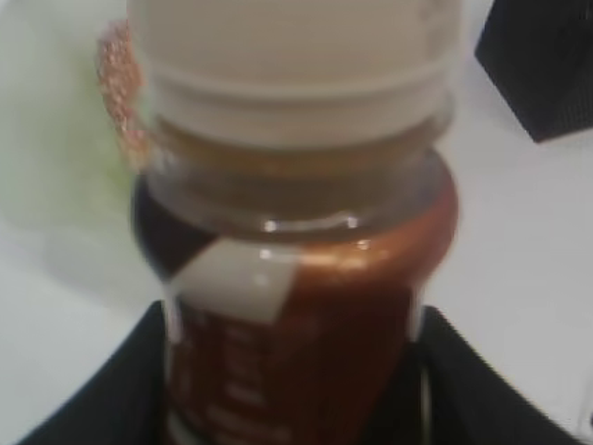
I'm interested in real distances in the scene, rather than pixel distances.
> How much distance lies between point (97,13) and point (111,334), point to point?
0.168 m.
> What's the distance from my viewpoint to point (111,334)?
0.296 m.
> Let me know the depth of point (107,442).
0.078 m.
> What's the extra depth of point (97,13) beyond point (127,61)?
0.051 m.
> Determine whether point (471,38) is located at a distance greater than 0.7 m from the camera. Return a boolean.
False
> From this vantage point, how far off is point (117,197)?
0.327 m.
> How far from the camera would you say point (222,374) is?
0.077 m.
